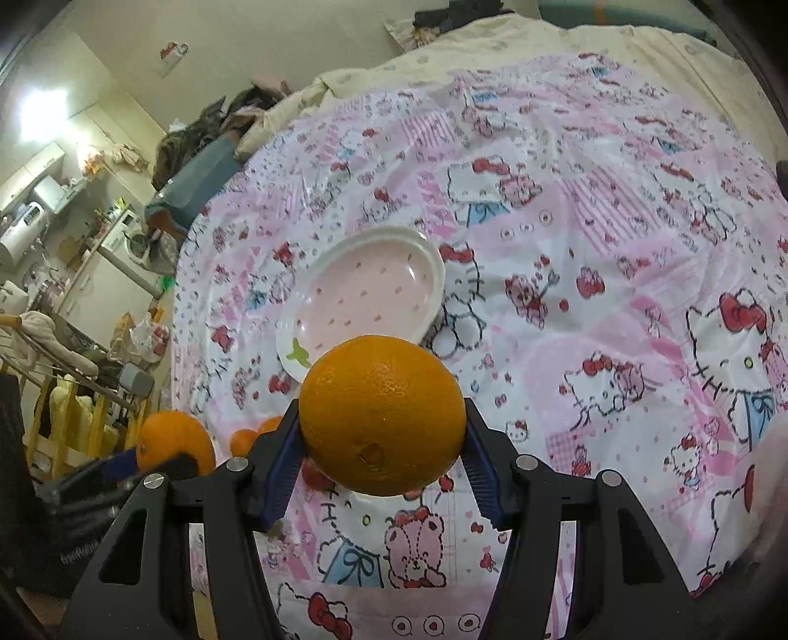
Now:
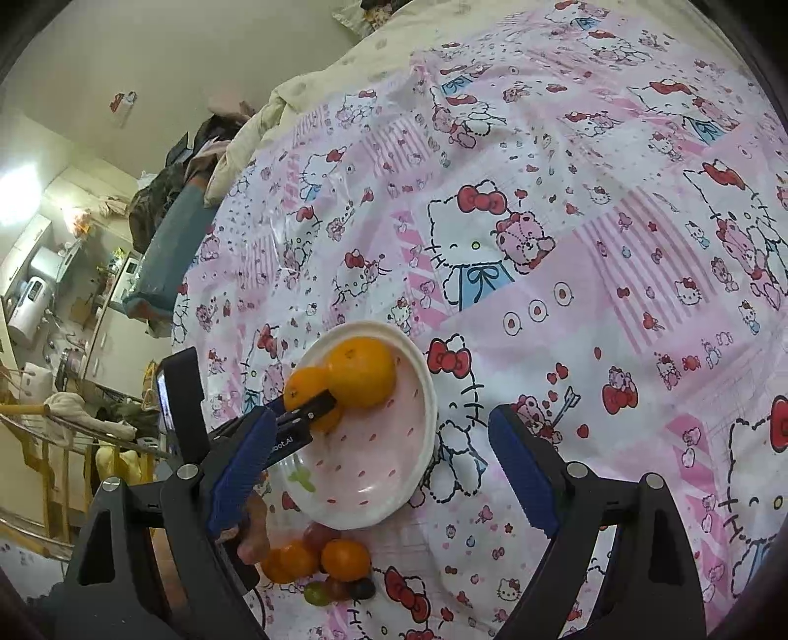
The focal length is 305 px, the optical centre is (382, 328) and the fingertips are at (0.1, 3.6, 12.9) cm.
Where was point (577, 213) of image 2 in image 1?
[559, 173]
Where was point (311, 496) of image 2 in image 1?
[307, 372]
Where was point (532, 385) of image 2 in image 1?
[523, 268]
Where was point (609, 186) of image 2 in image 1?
[584, 163]
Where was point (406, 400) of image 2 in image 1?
[414, 285]
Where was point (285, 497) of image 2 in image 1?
[274, 380]
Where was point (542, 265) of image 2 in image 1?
[532, 203]
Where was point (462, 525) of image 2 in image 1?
[465, 372]
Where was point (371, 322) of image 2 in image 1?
[394, 228]
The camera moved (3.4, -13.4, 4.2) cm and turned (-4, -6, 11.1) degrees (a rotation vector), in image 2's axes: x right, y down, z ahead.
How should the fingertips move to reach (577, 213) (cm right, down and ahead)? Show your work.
Match in image 1: (559, 173)
Lens distortion: too large to triangulate
Estimated depth: about 18.3 cm
Right of the camera: about 14.8 cm
Down from the camera: about -8.6 cm
Offset = (right, down, depth) - fingertips = (14.8, -8.6, 18.3) - (0.1, 3.6, 12.9) = (14.7, -12.2, 5.4) cm
Between the fingers? no
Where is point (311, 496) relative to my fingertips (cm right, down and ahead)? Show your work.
Match in image 1: (307, 372)
Lens distortion: too large to triangulate
Estimated depth: about 25.9 cm
Right of the camera: about -6.8 cm
Down from the camera: about 16.4 cm
Offset = (right, down, depth) - fingertips = (-6.8, 16.4, 25.9) - (0.1, 3.6, 12.9) = (-6.9, 12.8, 13.0) cm
Between the fingers? no
